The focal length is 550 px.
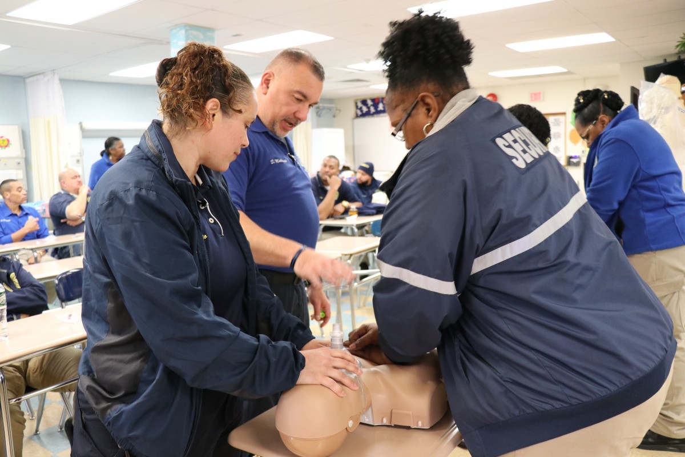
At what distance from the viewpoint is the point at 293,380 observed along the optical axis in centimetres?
116

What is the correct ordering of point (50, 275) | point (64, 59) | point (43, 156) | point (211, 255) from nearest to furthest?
point (211, 255) < point (50, 275) < point (64, 59) < point (43, 156)

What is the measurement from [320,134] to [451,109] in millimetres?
12854

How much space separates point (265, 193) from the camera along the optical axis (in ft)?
6.64

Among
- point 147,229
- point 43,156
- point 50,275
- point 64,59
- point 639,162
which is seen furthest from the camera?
point 43,156

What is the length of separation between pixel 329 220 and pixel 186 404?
5.43 meters

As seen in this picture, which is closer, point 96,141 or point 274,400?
point 274,400

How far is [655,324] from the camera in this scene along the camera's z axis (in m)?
1.21

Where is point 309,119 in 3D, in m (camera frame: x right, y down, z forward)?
(-0.87, -2.83, 14.30)

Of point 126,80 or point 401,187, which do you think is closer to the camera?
point 401,187

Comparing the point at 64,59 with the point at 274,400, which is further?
the point at 64,59

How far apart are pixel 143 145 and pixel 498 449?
100 cm

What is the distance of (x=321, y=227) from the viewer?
7.04 meters

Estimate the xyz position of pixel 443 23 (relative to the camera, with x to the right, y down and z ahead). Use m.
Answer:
(0.25, -0.51, 1.38)

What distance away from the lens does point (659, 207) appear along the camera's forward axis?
2.75 metres

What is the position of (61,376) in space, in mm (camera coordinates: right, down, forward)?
(-1410, 740, 2758)

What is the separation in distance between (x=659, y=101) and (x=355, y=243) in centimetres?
253

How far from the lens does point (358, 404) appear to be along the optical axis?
46.5 inches

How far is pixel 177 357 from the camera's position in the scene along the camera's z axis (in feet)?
3.58

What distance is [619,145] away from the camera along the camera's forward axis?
109 inches

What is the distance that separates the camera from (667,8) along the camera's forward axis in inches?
244

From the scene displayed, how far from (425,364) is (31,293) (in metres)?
2.48

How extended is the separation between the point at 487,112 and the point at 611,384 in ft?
2.10
